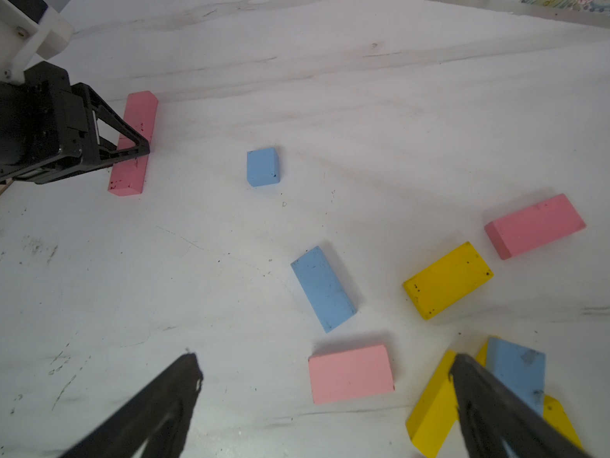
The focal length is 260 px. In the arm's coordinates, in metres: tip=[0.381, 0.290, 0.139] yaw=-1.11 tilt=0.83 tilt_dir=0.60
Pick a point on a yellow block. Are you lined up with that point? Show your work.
Yellow block: at (456, 274)
Where the gripper would land if lowered straight down: (344, 350)
Error right in the picture ≈ 0.088 m
Error up in the picture ≈ 0.053 m
Picture right, in the arm's axes = (cos(yaw), sin(yaw)) = (cos(-1.11), sin(-1.11)) = (0.445, -0.896)
Picture up, in the arm's axes = (-sin(yaw), cos(yaw)) = (0.896, 0.445)
Move = error right × picture right + error up × picture up = 0.088 × (0.445, -0.896) + 0.053 × (0.896, 0.445) = (0.087, -0.055) m
Target = tip + move = (0.381, 0.290) + (0.087, -0.055) = (0.468, 0.235) m
Length of the move = √(0.087² + (-0.055)²) = 0.103 m
Lined up (within 0.02 m)? 0.103 ≥ 0.02, so no
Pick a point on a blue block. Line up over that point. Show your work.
Blue block: at (332, 305)
Where the gripper would land if lowered straight down: (344, 350)
Error right in the picture ≈ -0.009 m
Error up in the picture ≈ 0.031 m
Picture right, in the arm's axes = (cos(yaw), sin(yaw)) = (cos(-1.11), sin(-1.11)) = (0.445, -0.896)
Picture up, in the arm's axes = (-sin(yaw), cos(yaw)) = (0.896, 0.445)
Move = error right × picture right + error up × picture up = -0.009 × (0.445, -0.896) + 0.031 × (0.896, 0.445) = (0.024, 0.022) m
Target = tip + move = (0.381, 0.290) + (0.024, 0.022) = (0.405, 0.312) m
Length of the move = √(0.024² + 0.022²) = 0.033 m
Lined up to begin with (within 0.02 m)? 0.033 ≥ 0.02, so no
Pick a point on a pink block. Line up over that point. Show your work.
Pink block: at (348, 374)
Where the gripper would land if lowered straight down: (344, 350)
Error right in the picture ≈ 0.002 m
Error up in the picture ≈ -0.016 m
Picture right, in the arm's axes = (cos(yaw), sin(yaw)) = (cos(-1.11), sin(-1.11)) = (0.445, -0.896)
Picture up, in the arm's axes = (-sin(yaw), cos(yaw)) = (0.896, 0.445)
Move = error right × picture right + error up × picture up = 0.002 × (0.445, -0.896) + (-0.016) × (0.896, 0.445) = (-0.013, -0.009) m
Target = tip + move = (0.381, 0.290) + (-0.013, -0.009) = (0.368, 0.281) m
Length of the move = √((-0.013)² + (-0.009)²) = 0.016 m
Lined up to begin with (within 0.02 m)? 0.016 < 0.02, so yes
